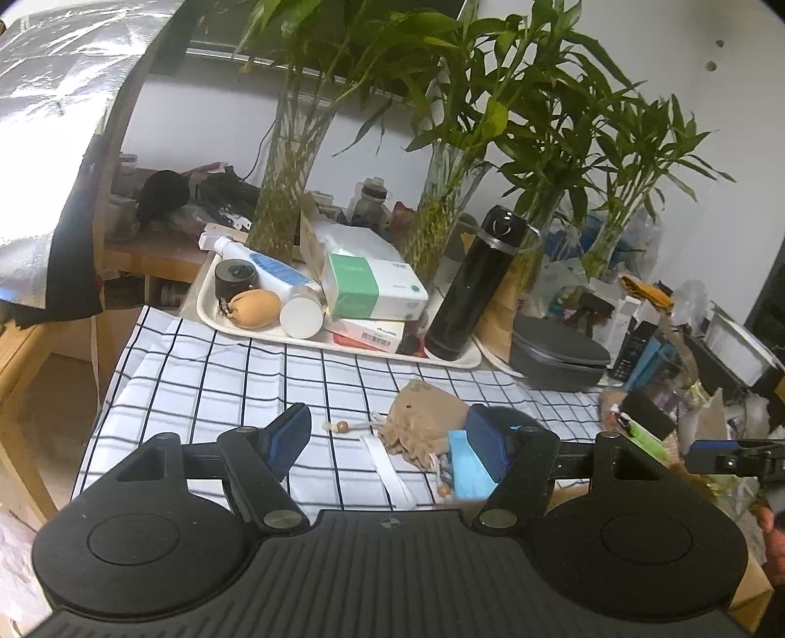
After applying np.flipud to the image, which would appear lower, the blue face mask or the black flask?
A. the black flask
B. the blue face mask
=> A.
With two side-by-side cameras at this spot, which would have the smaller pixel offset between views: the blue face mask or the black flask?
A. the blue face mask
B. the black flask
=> B.
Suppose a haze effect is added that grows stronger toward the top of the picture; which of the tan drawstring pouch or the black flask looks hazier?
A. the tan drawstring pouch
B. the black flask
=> B.
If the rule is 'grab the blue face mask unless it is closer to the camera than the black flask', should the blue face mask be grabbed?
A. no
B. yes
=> A.
